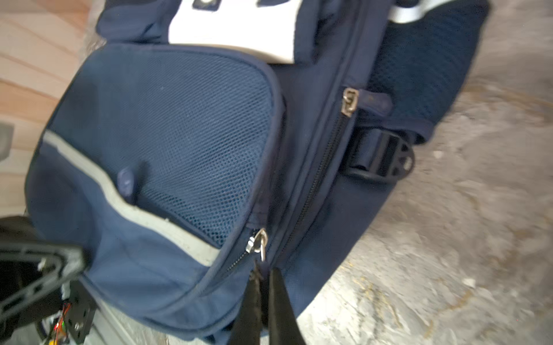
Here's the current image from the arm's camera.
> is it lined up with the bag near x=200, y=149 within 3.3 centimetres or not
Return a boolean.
False
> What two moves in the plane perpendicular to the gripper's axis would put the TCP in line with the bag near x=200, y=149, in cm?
left by 3.3, up by 4.9
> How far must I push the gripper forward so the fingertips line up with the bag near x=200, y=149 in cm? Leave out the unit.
3.9
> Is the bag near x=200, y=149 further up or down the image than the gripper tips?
Up
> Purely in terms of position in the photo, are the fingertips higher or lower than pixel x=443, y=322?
Higher
